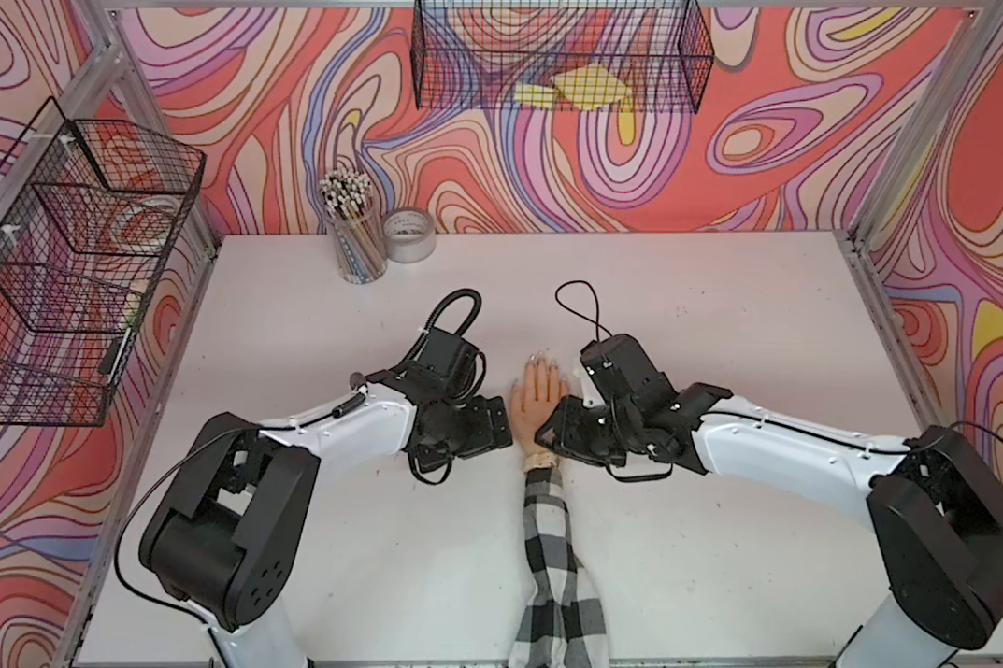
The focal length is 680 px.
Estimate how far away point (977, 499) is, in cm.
48.0
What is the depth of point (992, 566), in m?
0.469
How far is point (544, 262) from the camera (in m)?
1.208
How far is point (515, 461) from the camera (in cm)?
94.7
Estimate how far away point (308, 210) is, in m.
1.217
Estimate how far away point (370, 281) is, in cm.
116.1
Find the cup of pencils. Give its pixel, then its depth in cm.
(358, 234), 108.5 cm
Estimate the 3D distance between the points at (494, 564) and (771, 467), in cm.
42.0
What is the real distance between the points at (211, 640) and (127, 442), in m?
0.584
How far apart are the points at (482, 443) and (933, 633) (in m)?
0.489
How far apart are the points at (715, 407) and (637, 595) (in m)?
0.327
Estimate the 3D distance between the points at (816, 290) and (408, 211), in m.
0.715
